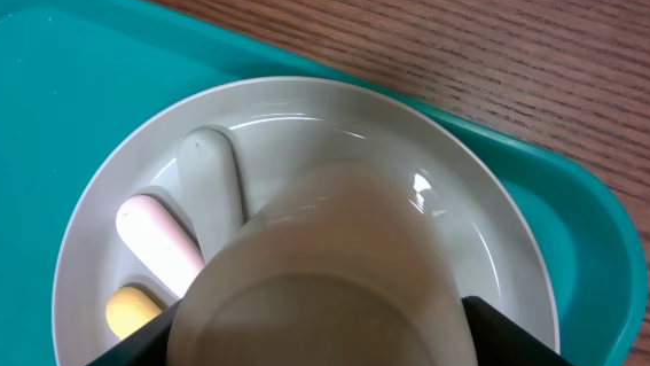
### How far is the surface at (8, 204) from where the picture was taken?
Depth: 6.8 inches.

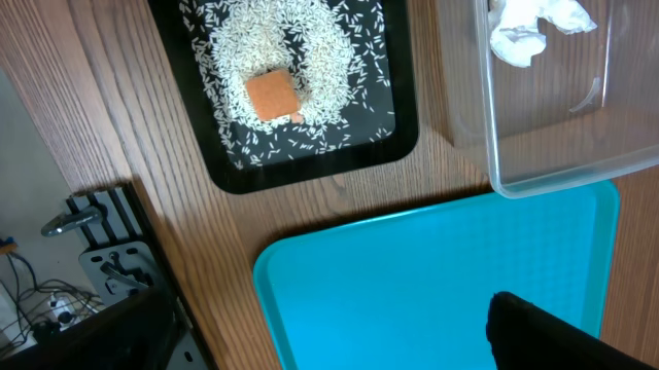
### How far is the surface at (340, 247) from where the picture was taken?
Depth: 14.6 inches.

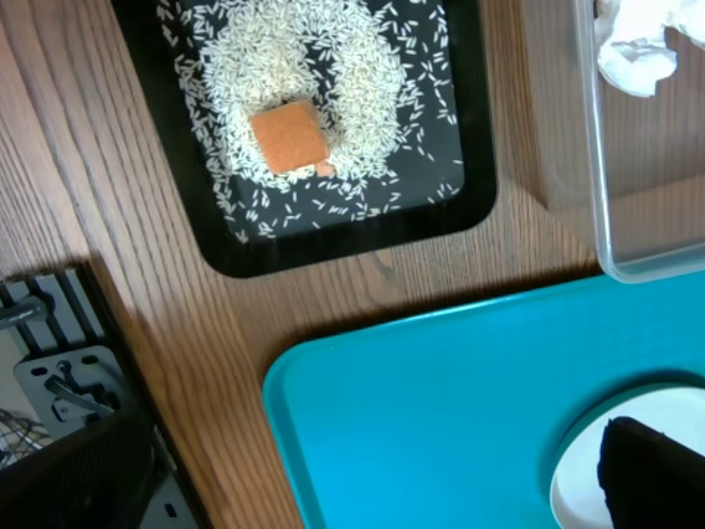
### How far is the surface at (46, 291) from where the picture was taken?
Depth: 12.6 inches.

